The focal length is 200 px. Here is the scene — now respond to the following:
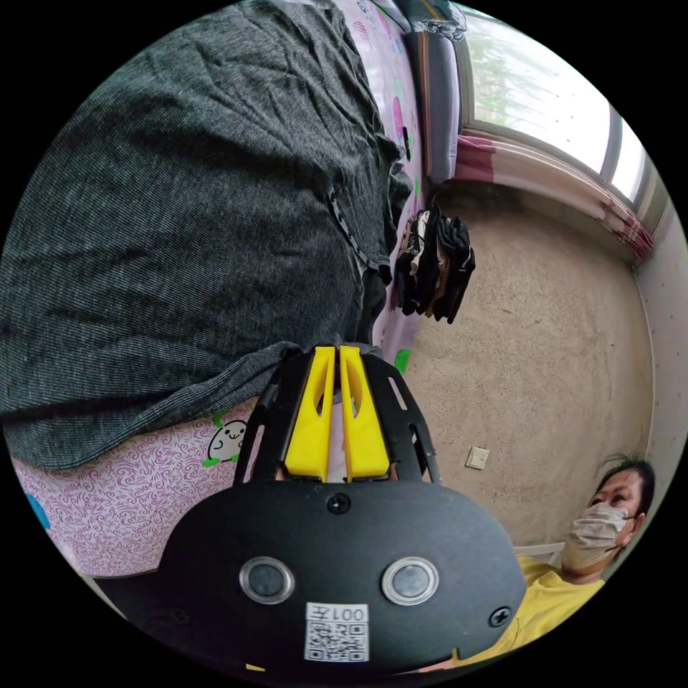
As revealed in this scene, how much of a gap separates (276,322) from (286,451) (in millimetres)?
137

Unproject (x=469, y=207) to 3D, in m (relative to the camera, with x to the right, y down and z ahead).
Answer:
(0.939, -1.093, 1.165)

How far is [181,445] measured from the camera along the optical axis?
110 millimetres

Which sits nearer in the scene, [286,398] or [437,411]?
[286,398]

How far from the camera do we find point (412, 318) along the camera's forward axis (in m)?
1.056

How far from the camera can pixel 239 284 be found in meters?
0.132

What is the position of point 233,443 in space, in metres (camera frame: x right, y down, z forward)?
(-0.109, 0.090, 0.164)

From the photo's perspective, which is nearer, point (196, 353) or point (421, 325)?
point (196, 353)

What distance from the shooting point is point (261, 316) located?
16.1cm

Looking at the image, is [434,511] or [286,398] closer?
[434,511]

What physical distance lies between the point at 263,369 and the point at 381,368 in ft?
0.379

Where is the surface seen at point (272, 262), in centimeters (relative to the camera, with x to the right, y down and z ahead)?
(-6.4, -7.3, 15.6)

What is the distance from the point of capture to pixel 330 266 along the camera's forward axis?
0.800 feet

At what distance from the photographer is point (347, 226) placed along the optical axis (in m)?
0.253

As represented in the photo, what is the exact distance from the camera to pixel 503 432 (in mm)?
784

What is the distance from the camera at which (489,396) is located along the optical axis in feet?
2.816

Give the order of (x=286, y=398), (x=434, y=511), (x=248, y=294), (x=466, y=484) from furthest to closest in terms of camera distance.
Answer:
(x=466, y=484) → (x=248, y=294) → (x=286, y=398) → (x=434, y=511)

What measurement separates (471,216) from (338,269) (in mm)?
1545

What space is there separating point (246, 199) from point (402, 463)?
0.585 feet

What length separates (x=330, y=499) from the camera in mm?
47

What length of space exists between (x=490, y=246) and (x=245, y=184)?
1.514 metres

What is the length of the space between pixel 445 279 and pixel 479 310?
0.556 meters

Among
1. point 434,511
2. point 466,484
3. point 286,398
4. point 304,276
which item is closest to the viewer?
point 434,511
